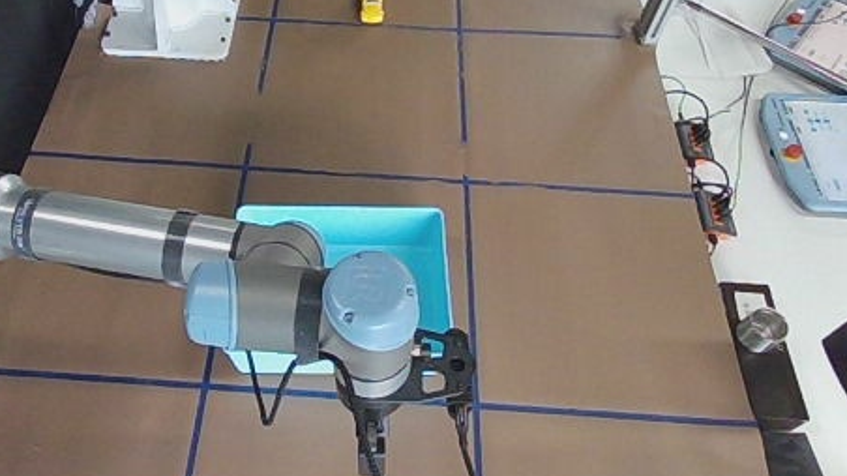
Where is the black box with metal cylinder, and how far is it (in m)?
(759, 327), 1.088 m
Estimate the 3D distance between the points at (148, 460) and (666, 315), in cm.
81.0
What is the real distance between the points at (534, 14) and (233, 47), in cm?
65.2
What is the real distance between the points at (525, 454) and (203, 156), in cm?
73.2
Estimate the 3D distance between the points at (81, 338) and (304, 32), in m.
0.76
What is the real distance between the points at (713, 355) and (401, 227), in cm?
51.0
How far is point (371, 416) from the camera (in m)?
0.68
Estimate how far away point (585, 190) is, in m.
1.23
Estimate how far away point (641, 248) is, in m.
1.16
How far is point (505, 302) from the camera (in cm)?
110.2
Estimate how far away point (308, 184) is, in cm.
123.1
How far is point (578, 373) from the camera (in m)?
1.03
